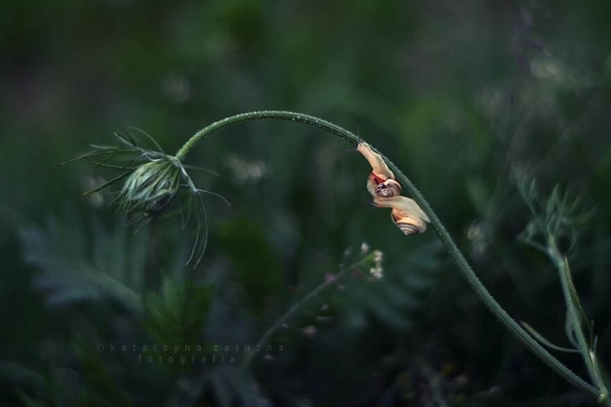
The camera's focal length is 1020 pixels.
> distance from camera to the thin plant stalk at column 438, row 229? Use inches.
12.5 inches.
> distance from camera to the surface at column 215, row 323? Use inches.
16.7 inches.
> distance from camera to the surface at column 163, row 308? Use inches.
14.9 inches.
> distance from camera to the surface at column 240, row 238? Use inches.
16.3 inches.
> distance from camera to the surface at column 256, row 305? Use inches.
16.5 inches.
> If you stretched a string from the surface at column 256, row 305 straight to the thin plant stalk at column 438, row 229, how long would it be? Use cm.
12.2 centimetres.
